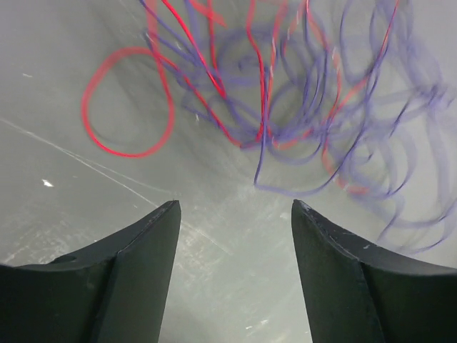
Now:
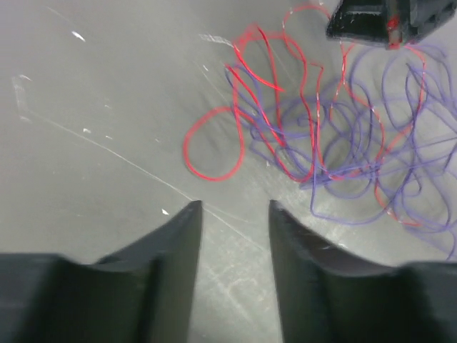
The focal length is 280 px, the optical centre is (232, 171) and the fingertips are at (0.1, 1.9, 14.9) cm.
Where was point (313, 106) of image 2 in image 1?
[260, 44]
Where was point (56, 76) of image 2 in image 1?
out of view
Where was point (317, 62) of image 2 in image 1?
out of view
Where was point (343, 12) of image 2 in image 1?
out of view
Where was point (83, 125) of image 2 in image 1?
out of view
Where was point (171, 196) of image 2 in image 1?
[60, 161]
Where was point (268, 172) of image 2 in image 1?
[198, 129]
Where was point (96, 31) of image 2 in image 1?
out of view
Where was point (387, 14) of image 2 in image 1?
out of view
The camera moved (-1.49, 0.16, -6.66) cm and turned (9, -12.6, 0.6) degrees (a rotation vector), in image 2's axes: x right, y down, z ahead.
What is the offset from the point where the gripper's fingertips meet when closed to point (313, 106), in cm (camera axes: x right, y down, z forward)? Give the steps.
Same point in image 1: (260, 44)
Lens distortion: small
With the camera's turn undone = (260, 44) rotated by (-9, 12.6, -0.6) degrees = (320, 89)
Parallax in y = 89 - 106 = -17 px
Pixels from centre = 89 - 171 = -82 px
Depth = (focal length * move down - pixels from centre * move ahead) / parallax = (280 * 0.16 - (-82) * (-6.66)) / (-17) = (44.8 - 546.12) / (-17) = -501.32 / (-17) = 29.5 cm
Right of the camera ≈ 8.7 cm
Down from the camera ≈ -7.0 cm
Offset = (right, down, depth) - fingertips = (8.7, -7.0, 29.5) - (0.1, 1.9, 14.9) = (8.6, -8.9, 14.6) cm
Would closing now pinch that exact spot? no
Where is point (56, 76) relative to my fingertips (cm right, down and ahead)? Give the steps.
Same point in image 1: out of view, so can't triangulate
Depth ≈ 26.0 cm
Right of the camera ≈ -16.6 cm
Down from the camera ≈ -9.0 cm
Offset = (right, down, depth) - fingertips = (-16.6, -9.0, 26.0) - (0.1, 1.9, 14.9) = (-16.7, -10.9, 11.1) cm
Would closing now pinch that exact spot? no
